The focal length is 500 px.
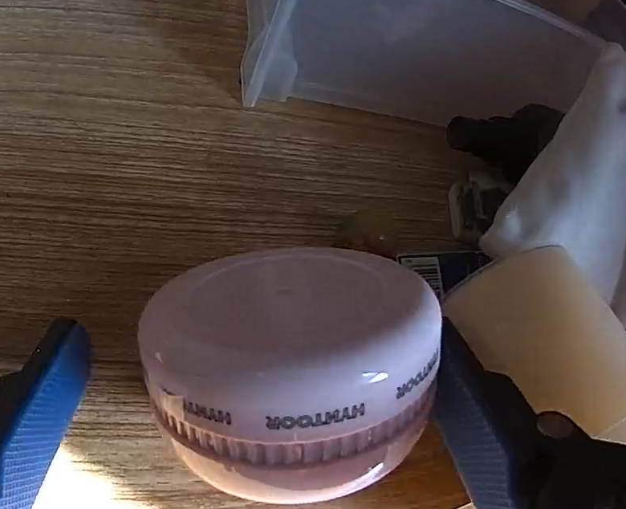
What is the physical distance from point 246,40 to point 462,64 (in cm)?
9.6

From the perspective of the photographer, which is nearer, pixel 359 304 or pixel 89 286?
pixel 359 304

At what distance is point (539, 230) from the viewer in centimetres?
14.7

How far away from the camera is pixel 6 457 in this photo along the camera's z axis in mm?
64

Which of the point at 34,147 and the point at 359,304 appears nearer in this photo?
the point at 359,304

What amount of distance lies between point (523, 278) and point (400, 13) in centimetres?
10.0

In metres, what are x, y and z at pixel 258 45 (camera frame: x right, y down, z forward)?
(-0.019, -0.075, 0.166)

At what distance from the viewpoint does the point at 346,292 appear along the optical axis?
9.8 cm

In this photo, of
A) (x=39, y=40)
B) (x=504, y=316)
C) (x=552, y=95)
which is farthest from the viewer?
(x=552, y=95)

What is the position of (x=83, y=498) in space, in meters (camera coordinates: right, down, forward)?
(-0.053, 0.061, 0.100)

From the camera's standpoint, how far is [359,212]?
0.557 ft

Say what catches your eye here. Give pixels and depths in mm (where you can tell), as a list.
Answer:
- round pale pink jar [287, 318]: 91 mm
- wooden desk [28, 125]: 143 mm
- cream bottle [550, 335]: 106 mm
- clear plastic bin [396, 13]

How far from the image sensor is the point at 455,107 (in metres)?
0.209

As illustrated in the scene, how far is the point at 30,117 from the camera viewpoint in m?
0.145

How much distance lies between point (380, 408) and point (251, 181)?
0.103m

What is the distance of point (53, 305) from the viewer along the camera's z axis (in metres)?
0.120

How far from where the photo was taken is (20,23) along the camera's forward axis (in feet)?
0.537

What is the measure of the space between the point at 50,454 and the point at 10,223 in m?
0.075
